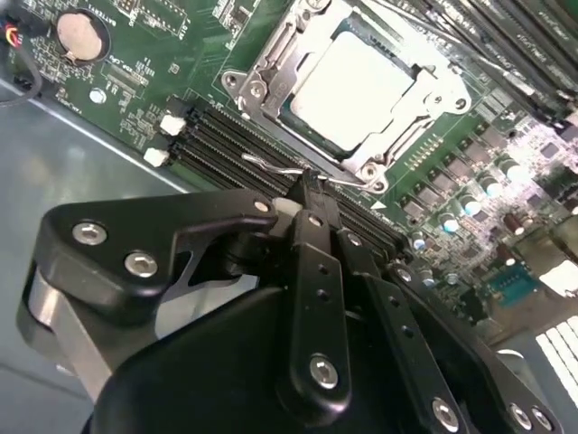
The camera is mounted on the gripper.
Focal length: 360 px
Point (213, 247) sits 108 millimetres from the camera.
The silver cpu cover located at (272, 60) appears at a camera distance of 159 millimetres.
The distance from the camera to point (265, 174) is 195 millimetres.
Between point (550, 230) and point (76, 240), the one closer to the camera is point (76, 240).
